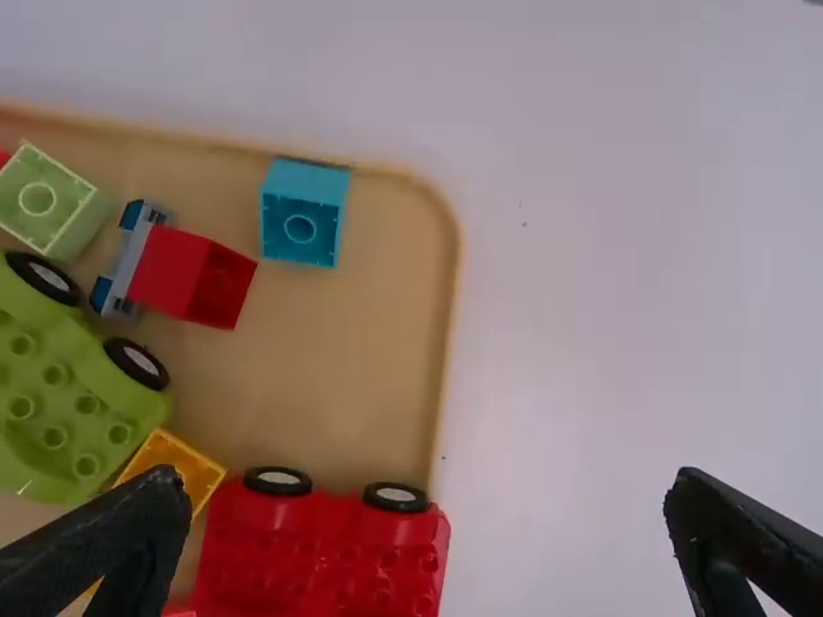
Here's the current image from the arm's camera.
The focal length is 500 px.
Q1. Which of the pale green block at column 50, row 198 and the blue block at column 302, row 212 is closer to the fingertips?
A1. The blue block, it's closer.

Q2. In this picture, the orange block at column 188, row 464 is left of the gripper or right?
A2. From what I can see, left.

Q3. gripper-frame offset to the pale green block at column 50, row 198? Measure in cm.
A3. Shift 14.5 cm to the left, 2.8 cm up and 12.3 cm forward.

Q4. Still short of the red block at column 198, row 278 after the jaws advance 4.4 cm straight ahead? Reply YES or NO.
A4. YES.

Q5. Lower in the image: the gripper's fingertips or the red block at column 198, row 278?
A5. The gripper's fingertips are lower in the image.

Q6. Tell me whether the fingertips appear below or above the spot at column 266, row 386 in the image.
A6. In the image, the fingertips are below the spot at column 266, row 386.

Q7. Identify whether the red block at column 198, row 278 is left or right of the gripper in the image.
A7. Hmm, left.

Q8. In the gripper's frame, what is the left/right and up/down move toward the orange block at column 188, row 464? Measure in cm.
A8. In the gripper's frame, pointing the fingers straight at the orange block at column 188, row 464 calls for a shift of 9.3 cm to the left and 6.8 cm down.

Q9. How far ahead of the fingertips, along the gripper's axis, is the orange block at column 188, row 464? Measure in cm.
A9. Something like 8.1 cm.

